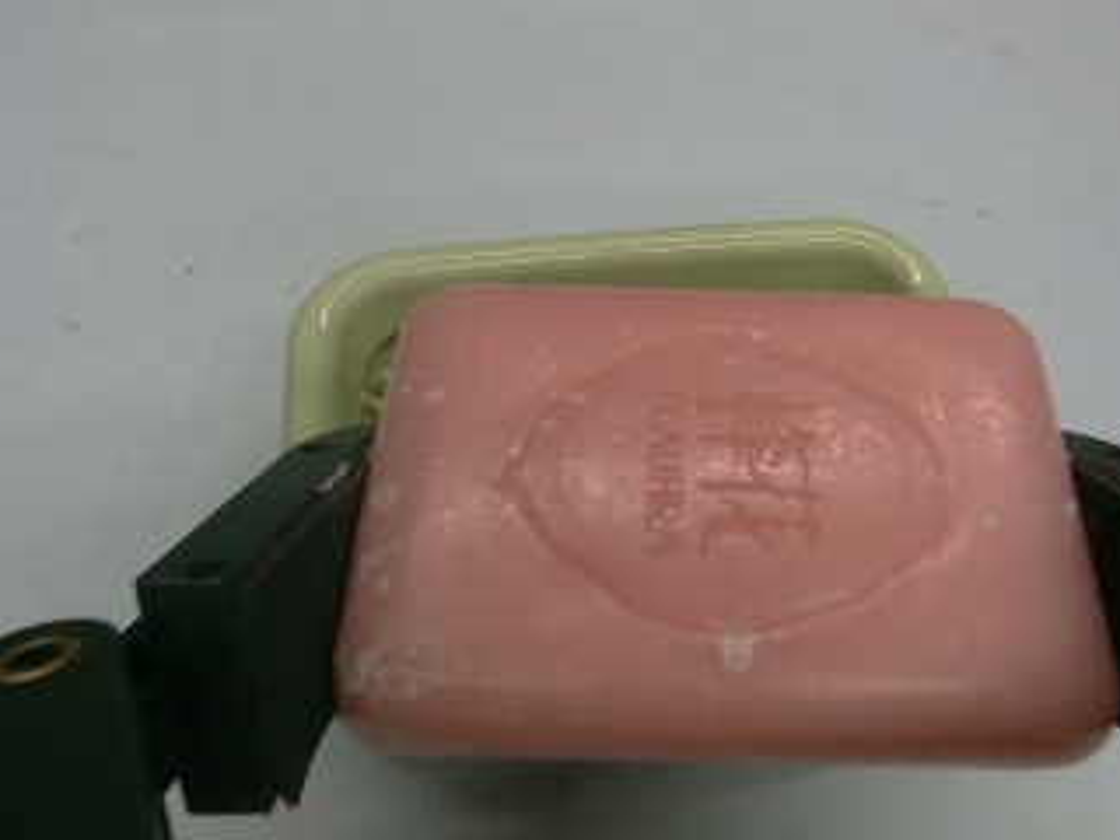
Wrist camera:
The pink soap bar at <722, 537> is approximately 4.8 centimetres in width.
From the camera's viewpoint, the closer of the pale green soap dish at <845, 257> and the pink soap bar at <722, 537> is the pink soap bar.
